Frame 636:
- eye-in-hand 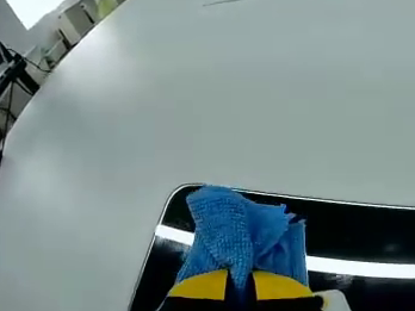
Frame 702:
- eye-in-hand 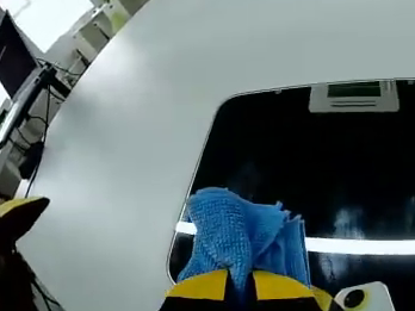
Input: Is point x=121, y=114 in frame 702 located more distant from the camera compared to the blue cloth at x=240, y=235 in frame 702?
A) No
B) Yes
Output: B
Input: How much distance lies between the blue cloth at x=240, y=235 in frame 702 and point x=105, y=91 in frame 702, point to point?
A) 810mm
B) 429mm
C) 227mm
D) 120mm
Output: B
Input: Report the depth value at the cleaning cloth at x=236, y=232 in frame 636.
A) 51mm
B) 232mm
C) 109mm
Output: C
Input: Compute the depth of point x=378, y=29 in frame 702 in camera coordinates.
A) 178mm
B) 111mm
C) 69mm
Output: A
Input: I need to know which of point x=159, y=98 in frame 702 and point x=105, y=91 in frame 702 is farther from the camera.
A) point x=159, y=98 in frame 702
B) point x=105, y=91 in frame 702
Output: B
